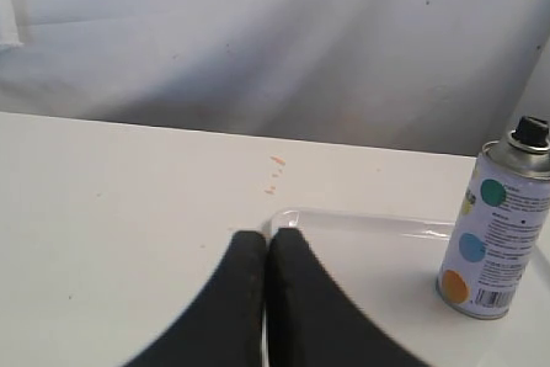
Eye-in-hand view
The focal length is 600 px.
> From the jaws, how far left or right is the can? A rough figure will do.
Right: 19 centimeters
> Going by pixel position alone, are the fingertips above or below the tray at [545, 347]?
Above
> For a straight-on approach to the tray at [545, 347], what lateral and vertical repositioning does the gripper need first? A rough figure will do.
Right: 22 centimeters and down: 26 centimeters
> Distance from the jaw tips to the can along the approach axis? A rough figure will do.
32 centimeters
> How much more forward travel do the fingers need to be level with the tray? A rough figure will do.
30 centimeters
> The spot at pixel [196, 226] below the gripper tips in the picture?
No
